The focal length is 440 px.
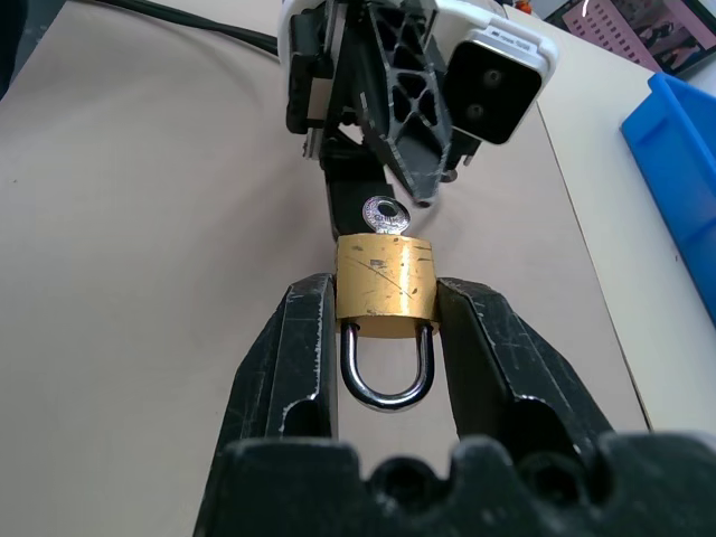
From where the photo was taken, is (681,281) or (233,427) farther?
(681,281)

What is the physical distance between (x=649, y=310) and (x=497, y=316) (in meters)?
0.330

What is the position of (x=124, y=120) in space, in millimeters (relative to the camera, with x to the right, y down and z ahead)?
(-121, -78, 238)

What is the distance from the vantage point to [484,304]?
8.0 cm

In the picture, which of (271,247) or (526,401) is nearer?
(526,401)

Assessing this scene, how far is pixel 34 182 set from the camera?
200 mm

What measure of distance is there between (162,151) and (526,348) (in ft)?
0.733

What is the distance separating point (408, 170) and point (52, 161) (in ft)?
0.597

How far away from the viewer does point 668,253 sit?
399 mm

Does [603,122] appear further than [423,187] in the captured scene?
Yes

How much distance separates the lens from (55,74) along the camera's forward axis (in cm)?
23.5

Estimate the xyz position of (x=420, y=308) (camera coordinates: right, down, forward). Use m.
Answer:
(0.015, 0.009, 0.100)

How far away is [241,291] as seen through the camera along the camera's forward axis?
0.214 m

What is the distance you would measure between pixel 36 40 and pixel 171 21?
84 millimetres

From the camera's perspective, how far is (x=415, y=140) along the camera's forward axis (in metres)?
0.124

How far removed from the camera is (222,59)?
29.4 cm

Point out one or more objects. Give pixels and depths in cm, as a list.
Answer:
- key (383, 213): 14.6 cm
- brass padlock (385, 293): 9.9 cm

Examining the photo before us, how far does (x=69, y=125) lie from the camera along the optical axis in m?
0.223
